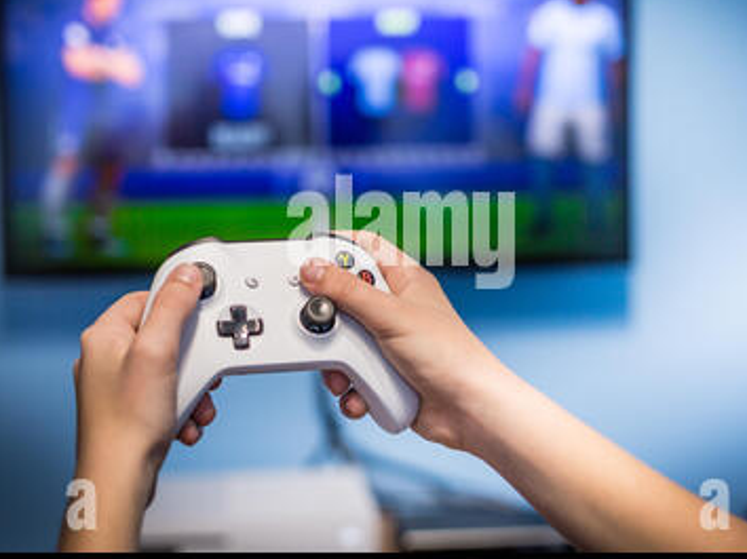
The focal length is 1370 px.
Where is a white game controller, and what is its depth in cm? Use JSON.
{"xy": [279, 323], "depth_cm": 72.9}
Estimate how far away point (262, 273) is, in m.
0.73
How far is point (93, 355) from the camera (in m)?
0.71
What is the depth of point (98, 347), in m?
0.71
